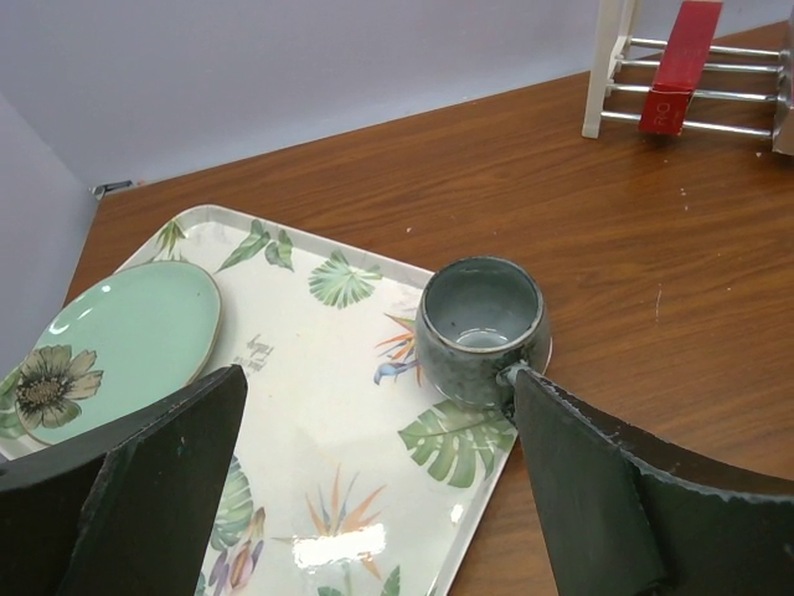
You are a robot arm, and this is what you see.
Query: Give me the width of the mug at pixel <484, 325>, please. Answer in meters.
Result: about 0.089m
Query: the depth at the green plate at pixel <133, 340>, in meters?
Result: about 0.458m
